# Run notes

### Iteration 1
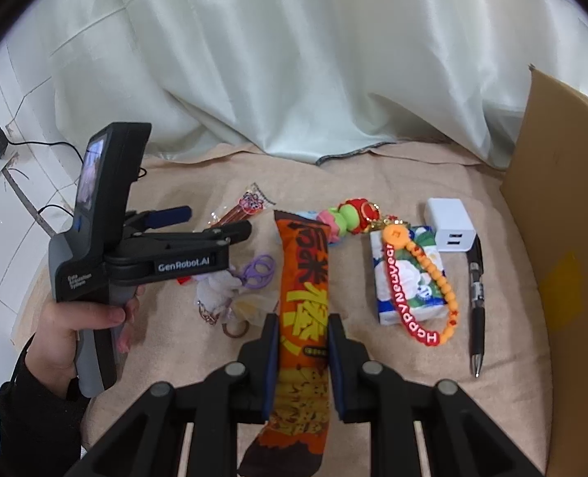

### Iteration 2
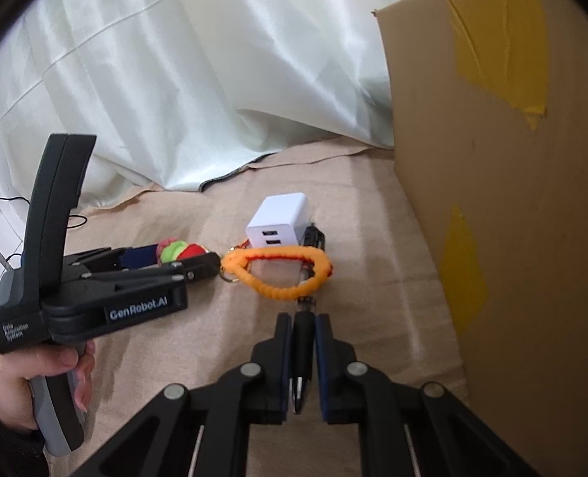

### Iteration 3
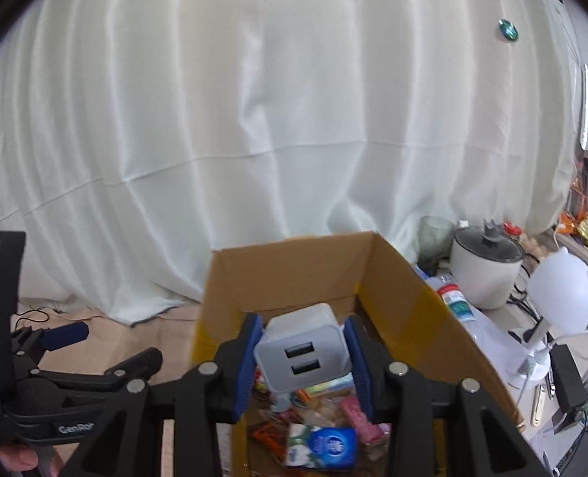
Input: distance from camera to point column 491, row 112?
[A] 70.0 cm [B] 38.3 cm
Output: B
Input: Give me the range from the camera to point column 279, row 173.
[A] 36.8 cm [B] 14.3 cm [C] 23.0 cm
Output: A
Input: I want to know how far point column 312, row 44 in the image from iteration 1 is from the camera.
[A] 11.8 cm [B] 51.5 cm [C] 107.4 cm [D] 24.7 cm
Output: D
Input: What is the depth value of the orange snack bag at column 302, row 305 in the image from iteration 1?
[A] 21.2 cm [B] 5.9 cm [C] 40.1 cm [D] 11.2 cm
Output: D
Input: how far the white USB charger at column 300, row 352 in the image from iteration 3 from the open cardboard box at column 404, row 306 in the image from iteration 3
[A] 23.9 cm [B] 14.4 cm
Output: A
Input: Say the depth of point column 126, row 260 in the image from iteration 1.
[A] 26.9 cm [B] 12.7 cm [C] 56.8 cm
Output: B
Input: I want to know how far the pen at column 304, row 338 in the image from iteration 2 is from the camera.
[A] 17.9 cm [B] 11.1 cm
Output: B
